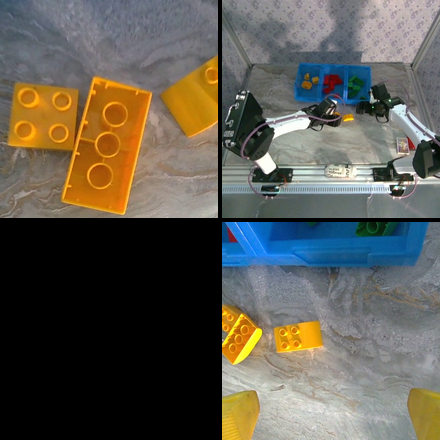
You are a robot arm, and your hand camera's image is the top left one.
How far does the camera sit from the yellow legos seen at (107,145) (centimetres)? 14.2 cm
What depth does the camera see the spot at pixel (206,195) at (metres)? 0.162 m
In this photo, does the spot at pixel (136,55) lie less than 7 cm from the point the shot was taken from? No
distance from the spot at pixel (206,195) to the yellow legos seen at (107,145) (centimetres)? 7.2 cm
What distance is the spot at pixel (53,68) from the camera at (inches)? 6.6 in
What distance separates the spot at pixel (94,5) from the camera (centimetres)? 17.7 cm
